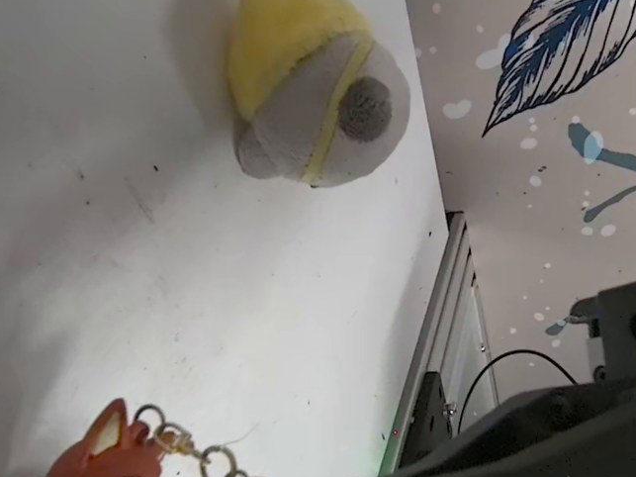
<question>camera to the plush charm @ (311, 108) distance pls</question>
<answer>0.252 meters</answer>
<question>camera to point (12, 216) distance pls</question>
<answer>0.176 meters</answer>
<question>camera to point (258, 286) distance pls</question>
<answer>0.285 meters</answer>
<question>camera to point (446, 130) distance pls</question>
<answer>0.655 meters</answer>
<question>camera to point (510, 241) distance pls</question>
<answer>0.689 meters</answer>
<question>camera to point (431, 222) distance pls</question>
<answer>0.563 meters</answer>
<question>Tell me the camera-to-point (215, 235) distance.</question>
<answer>0.259 meters</answer>
